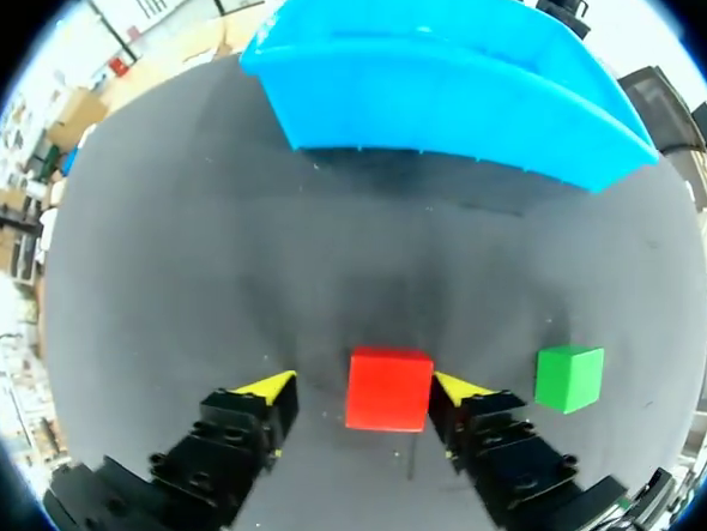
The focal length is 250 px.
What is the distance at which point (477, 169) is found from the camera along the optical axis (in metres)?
0.126

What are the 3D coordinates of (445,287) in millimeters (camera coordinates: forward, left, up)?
(114, -43, -10)

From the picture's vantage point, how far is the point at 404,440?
10.1cm

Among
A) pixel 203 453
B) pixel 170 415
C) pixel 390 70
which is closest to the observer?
pixel 203 453

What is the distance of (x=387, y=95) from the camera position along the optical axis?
9.0 centimetres

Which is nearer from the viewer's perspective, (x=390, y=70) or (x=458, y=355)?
(x=390, y=70)

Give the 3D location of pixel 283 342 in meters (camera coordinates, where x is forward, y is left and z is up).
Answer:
(0.113, 0.033, -0.036)

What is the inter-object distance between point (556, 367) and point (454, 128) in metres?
0.130

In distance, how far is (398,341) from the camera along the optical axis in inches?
4.35

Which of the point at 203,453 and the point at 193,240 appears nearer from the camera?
the point at 203,453

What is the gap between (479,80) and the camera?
69 mm

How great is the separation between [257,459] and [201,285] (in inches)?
3.68

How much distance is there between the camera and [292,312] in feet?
0.377

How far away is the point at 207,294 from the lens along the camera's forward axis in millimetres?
118

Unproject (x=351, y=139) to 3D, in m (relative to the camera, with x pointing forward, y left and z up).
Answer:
(0.125, 0.001, 0.068)

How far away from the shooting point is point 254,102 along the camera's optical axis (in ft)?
0.478

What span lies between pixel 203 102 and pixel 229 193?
11.5cm

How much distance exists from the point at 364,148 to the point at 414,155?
0.090ft

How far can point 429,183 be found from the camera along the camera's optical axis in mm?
124

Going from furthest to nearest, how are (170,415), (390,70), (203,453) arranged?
(170,415)
(390,70)
(203,453)

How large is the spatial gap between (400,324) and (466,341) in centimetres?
3.4

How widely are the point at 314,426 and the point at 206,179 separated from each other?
153 mm

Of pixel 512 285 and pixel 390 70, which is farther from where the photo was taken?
pixel 512 285
